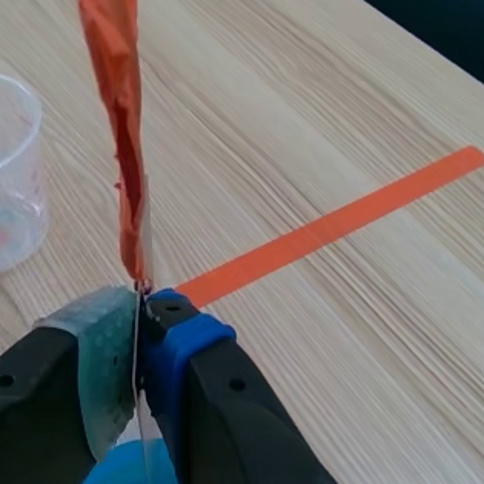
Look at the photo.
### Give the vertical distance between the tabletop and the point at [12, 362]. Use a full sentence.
Measured up from the tabletop, the point at [12, 362] is at 20.9 centimetres.

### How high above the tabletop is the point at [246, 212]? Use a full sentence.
Measured up from the tabletop, the point at [246, 212] is at 0.0 centimetres.

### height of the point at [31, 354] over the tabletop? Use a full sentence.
Measured up from the tabletop, the point at [31, 354] is at 20.8 centimetres.

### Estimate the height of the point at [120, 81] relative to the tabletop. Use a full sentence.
Relative to the tabletop, the height of the point at [120, 81] is 22.8 centimetres.

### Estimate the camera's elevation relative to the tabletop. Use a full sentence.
The camera is 29.1 centimetres above the tabletop.

